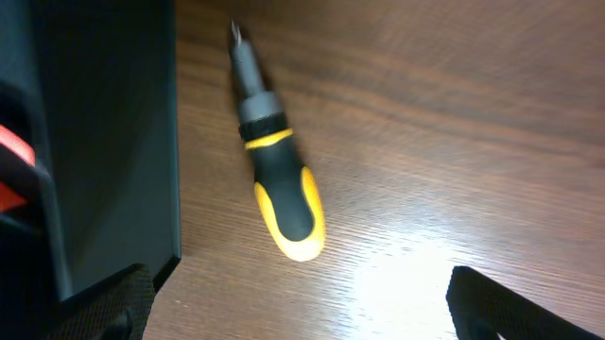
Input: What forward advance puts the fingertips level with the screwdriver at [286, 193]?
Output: 2.2 inches.
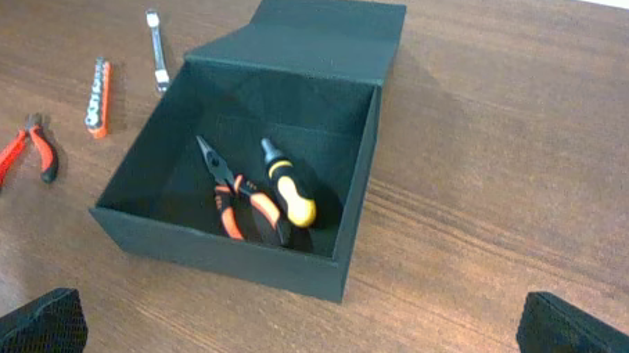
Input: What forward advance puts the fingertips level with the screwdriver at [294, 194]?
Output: 11.0 inches.
